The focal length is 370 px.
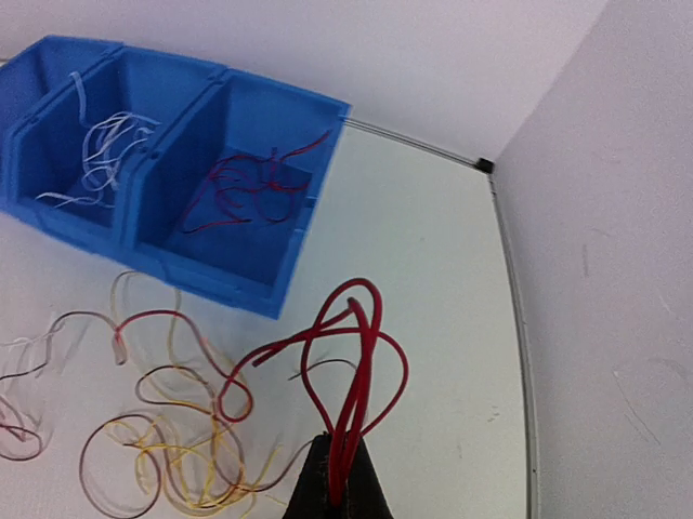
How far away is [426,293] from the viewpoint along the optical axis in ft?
1.393

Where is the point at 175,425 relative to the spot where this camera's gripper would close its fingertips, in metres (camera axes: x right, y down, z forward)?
(-0.137, 0.087, 0.179)

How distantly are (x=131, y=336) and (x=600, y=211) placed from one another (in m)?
0.530

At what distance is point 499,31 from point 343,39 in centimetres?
23.8

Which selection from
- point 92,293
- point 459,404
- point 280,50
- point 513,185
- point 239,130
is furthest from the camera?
point 513,185

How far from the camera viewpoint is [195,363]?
30.8cm

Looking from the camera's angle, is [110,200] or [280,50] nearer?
[110,200]

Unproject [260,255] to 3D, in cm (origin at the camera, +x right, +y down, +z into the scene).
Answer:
(-8.3, -0.5, 38.6)

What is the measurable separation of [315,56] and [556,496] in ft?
2.234

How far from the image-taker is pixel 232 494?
25.4cm

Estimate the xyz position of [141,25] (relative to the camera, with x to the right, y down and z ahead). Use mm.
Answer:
(-328, -391, 472)

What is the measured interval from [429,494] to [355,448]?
28.9 cm

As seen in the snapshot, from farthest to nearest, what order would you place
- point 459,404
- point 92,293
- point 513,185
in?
point 513,185, point 459,404, point 92,293

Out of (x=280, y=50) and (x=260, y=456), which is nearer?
(x=260, y=456)

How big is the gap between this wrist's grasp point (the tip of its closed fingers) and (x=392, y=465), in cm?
25.6

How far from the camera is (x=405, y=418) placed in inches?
13.15

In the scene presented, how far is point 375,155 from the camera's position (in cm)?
54.3

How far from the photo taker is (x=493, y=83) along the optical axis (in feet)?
1.715

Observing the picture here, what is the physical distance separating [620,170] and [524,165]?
0.697 feet

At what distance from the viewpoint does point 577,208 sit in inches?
16.30

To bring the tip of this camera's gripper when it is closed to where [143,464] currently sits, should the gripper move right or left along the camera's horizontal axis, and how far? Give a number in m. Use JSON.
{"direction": "left", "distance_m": 0.160}

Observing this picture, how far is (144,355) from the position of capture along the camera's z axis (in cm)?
29.7

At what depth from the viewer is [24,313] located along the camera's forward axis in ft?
0.894

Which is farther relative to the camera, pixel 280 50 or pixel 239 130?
pixel 280 50

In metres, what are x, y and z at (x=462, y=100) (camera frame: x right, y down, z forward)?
(0.206, -0.267, 0.557)

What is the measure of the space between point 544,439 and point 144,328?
1.477 ft

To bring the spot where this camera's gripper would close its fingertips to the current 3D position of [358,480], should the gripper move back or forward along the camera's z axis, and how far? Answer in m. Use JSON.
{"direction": "back", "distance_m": 0.024}
